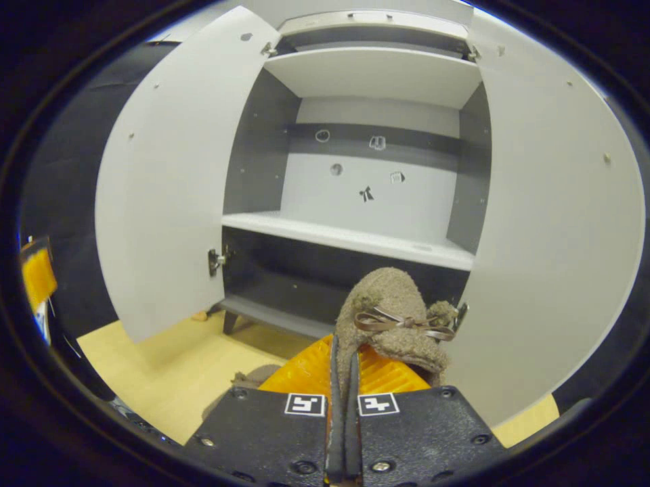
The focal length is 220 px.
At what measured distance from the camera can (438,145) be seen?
18.89 inches

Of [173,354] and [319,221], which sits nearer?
[173,354]

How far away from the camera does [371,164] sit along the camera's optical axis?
0.554 m

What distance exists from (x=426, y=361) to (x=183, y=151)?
1.366 feet

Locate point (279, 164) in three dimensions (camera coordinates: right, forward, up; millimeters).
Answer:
(-135, 584, 261)

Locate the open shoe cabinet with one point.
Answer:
(374, 67)

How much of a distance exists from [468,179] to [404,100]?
0.345 m

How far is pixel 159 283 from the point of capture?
0.896 ft

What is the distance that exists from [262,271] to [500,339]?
0.561 metres

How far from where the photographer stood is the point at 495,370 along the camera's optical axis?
131 mm

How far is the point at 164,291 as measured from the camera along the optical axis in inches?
11.13

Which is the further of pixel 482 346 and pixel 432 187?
pixel 432 187

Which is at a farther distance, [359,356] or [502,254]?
[502,254]

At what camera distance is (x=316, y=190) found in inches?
24.34

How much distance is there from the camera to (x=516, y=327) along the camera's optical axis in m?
0.130

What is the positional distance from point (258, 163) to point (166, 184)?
0.921 ft

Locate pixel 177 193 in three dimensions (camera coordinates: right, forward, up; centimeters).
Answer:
(-24.1, 28.4, 9.3)

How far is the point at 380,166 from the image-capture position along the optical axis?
0.547m
